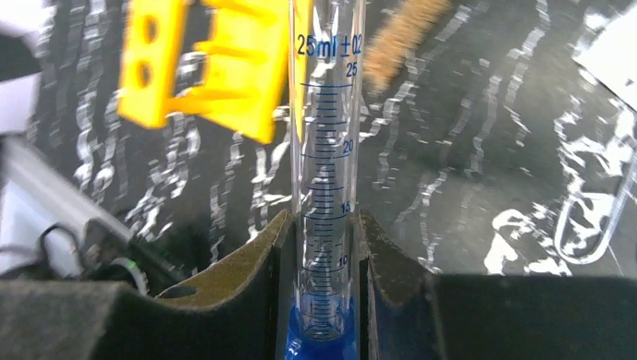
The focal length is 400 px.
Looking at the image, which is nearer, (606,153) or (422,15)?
(606,153)

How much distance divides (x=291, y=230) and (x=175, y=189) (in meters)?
0.34

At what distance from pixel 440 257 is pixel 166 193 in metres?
0.29

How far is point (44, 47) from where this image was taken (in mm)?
513

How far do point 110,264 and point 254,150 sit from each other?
240mm

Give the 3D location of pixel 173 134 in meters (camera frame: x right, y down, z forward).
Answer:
(-0.148, -0.047, 0.419)

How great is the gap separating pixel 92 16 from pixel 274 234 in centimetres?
46.1

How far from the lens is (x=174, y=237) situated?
1.446 feet

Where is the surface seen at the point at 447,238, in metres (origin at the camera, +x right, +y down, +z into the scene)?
(0.096, 0.043, 0.291)

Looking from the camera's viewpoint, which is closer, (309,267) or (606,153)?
(309,267)

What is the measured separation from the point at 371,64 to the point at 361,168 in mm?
81

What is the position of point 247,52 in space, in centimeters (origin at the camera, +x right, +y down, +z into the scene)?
(-5.5, -10.0, 31.3)

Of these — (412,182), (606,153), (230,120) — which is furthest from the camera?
(230,120)

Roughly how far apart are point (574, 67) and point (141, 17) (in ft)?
0.95

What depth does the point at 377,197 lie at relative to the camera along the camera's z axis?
314mm

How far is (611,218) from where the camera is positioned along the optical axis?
23.3 cm

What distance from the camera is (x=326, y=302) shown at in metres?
0.14

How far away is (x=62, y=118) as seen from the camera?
0.52 meters

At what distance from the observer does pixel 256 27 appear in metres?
0.33

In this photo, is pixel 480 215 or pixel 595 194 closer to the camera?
pixel 595 194

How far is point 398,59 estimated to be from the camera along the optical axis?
289 mm

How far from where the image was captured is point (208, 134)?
0.40 metres

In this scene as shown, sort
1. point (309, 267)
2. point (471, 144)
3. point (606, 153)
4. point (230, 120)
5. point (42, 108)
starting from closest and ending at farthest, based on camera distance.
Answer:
point (309, 267), point (606, 153), point (471, 144), point (230, 120), point (42, 108)
